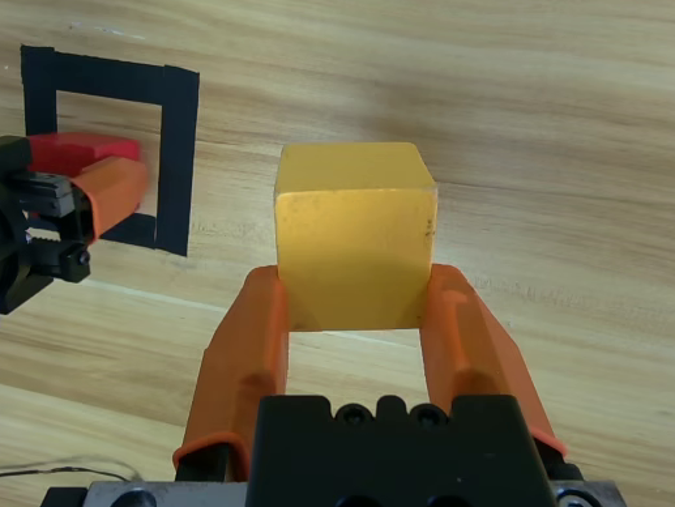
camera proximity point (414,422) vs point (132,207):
point (414,422)
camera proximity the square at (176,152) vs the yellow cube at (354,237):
the yellow cube
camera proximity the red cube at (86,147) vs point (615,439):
the red cube at (86,147)
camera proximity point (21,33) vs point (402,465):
point (402,465)
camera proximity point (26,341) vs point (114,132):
point (114,132)
